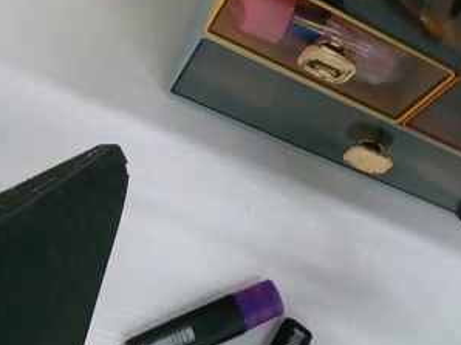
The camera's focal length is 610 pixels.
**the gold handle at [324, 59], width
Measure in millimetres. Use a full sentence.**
The real width of the gold handle at [324, 59] is roughly 38 millimetres.

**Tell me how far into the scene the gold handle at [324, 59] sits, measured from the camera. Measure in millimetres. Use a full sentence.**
Along the camera's viewing axis, the gold handle at [324, 59] is 406 millimetres out.

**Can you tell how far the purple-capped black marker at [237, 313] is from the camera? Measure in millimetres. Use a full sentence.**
From the viewpoint of this photo, the purple-capped black marker at [237, 313] is 394 millimetres away.

